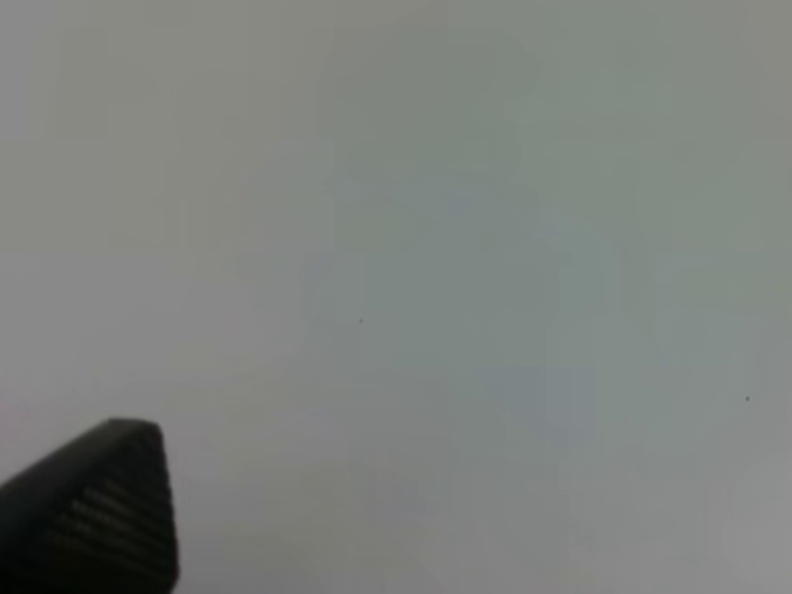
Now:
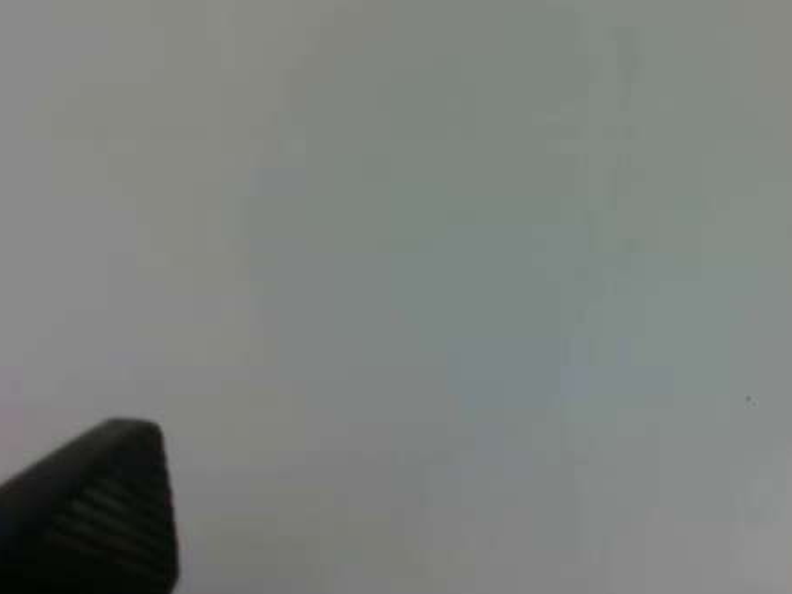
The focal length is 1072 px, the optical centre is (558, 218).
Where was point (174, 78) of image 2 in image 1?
[175, 81]
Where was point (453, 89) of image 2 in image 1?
[453, 91]
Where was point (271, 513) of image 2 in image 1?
[270, 515]
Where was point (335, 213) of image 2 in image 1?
[334, 215]
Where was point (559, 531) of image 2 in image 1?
[557, 532]
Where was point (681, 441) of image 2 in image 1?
[680, 442]
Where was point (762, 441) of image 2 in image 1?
[761, 442]
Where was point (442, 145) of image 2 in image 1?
[442, 147]
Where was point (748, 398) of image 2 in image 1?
[747, 400]
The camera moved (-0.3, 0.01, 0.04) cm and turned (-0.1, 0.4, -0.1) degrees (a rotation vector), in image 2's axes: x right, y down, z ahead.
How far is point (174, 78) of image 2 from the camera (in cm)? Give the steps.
Match in image 1: (175, 81)
Lens distortion: small
Without the rotation = (175, 81) rotated by (0.1, -0.4, 0.1) degrees = (167, 78)
Disparity in x = 167 − 174 = -7 px, too small to triangulate
Estimated depth ≈ 43.5 cm
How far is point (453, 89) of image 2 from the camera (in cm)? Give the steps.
Match in image 1: (453, 91)
Lens distortion: small
Without the rotation = (453, 91) rotated by (0.1, -0.4, 0.1) degrees = (446, 89)
Disparity in x = 446 − 453 = -7 px, too small to triangulate
Estimated depth ≈ 43.2 cm
